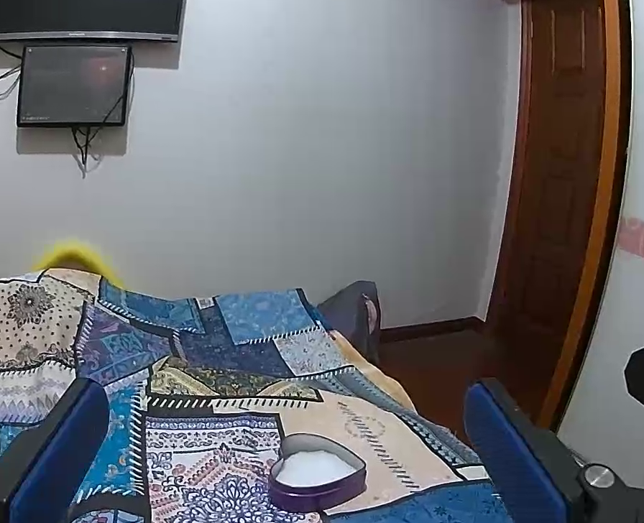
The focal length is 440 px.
closest to lens, the point at (263, 117) or the point at (494, 97) ... The point at (263, 117)
distance from camera to the point at (407, 287) ... 7.1 feet
the point at (530, 470) distance from viewpoint ... 0.3 feet
nearer to lens (the point at (155, 246) / the point at (571, 146)) ... The point at (155, 246)
distance camera to the point at (5, 149) ... 4.0 feet
straight-line distance the point at (407, 287) to the point at (530, 470) ... 7.0 feet
